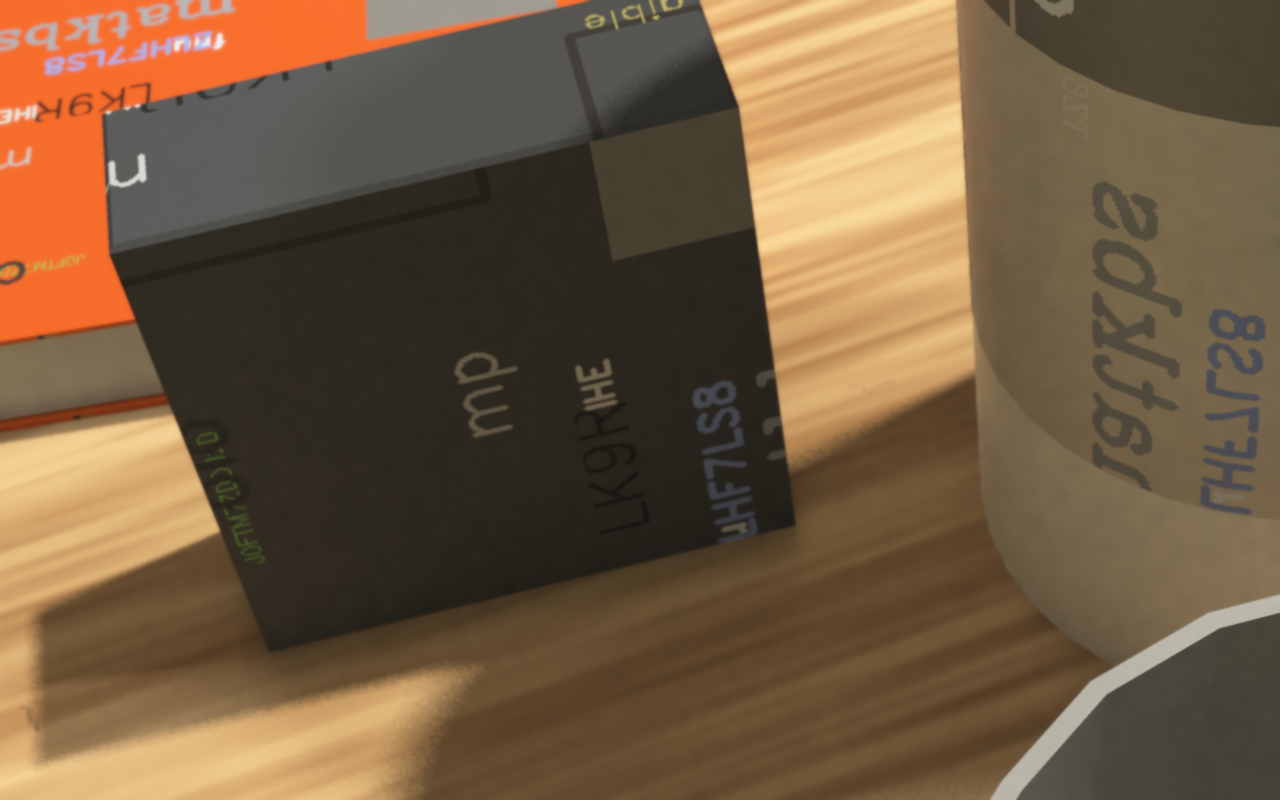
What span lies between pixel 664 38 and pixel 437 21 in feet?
0.411

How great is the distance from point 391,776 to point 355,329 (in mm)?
67

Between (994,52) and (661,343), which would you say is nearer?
(994,52)

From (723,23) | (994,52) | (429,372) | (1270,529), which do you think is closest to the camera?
(994,52)

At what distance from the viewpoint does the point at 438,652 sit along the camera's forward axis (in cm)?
35.4

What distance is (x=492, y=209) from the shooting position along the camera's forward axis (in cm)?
30.6

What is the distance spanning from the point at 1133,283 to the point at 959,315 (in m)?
0.108

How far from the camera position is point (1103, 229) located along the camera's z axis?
27.8 centimetres

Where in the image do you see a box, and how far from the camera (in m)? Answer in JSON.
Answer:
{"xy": [458, 312], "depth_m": 0.317}

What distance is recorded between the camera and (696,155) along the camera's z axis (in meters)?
0.306

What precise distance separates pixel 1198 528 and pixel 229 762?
142 mm

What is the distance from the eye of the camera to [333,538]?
34.2 centimetres

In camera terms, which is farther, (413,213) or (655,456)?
(655,456)

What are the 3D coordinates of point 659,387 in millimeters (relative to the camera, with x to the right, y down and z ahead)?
(3, -2, 334)

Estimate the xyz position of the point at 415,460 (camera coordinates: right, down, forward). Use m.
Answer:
(-0.032, 0.009, 0.335)

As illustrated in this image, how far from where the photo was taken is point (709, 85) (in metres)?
0.305

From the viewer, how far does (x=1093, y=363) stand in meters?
0.295

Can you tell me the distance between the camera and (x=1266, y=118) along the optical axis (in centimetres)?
25.3
